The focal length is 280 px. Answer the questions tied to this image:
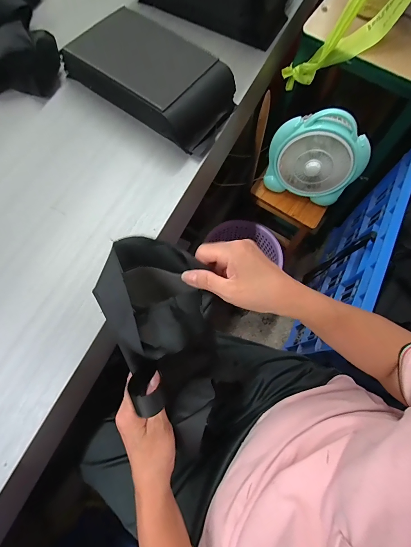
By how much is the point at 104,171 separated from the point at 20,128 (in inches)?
7.10

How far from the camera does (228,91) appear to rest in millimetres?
503

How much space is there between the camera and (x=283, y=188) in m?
0.81

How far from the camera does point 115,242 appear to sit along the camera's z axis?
0.34m

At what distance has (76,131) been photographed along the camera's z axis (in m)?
0.50

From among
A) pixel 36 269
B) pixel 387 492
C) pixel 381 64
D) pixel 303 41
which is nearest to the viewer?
pixel 387 492

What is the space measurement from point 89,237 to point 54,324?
5.53 inches

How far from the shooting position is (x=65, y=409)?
17.45 inches

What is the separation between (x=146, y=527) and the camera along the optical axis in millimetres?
291

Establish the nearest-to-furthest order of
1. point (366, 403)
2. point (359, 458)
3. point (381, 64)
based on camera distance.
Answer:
point (359, 458), point (366, 403), point (381, 64)

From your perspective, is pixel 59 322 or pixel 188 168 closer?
pixel 59 322

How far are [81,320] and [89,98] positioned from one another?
41.6cm

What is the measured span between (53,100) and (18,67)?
0.213 feet

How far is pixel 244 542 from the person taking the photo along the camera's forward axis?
287mm

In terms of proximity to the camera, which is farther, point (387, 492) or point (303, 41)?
point (303, 41)

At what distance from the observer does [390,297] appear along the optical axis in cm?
62.2

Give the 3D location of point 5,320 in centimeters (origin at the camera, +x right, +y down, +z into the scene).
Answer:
(-28.0, 6.6, 39.5)

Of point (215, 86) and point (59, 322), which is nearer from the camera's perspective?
point (59, 322)

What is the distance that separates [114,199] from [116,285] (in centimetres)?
22.7

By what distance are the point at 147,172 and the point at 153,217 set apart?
0.09m

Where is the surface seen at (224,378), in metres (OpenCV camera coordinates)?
(0.024, 0.135, 0.363)

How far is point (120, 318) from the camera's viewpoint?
0.29 metres

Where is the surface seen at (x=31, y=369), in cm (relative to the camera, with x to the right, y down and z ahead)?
(-23.3, 12.9, 37.8)
